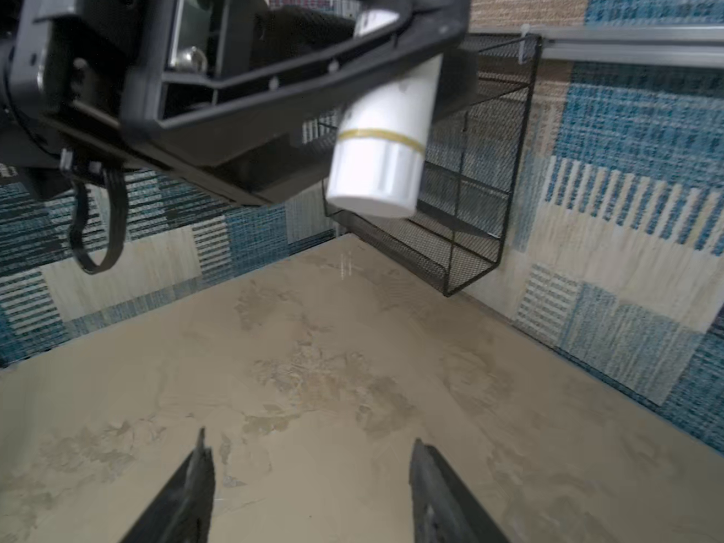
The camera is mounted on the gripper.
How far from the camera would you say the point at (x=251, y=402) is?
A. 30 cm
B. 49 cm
B
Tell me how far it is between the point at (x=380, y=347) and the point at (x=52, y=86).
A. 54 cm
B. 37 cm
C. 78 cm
A
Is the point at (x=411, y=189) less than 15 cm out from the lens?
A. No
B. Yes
B
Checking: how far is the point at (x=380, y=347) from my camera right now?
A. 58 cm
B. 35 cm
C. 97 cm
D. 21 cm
A
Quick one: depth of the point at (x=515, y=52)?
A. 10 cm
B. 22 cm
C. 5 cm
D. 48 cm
D
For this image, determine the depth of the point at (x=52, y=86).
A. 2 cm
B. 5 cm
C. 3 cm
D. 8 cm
D
